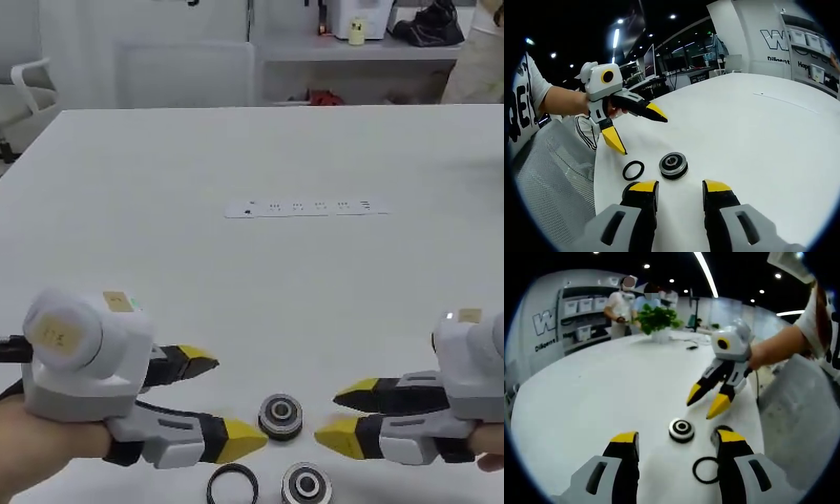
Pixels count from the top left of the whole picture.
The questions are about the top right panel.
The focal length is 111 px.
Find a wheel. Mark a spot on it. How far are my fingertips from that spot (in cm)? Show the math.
Where the fingertips would meet: at (680, 179), depth ≈ 12.5 cm
Wheel: at (673, 165), depth ≈ 14.9 cm
Ahead = object depth - fingertip depth = 14.9 - 12.5 = 2.4 cm
Right of the fingertips ≈ -0.9 cm
Down from the fingertips ≈ -1.0 cm
Total distance = √(ahead² + right² + down²) = √(2.4² + (-0.9)² + (-1.0)²) = 2.8 cm
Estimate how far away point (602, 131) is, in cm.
13.6
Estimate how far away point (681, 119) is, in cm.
30.5
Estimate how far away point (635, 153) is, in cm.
22.6
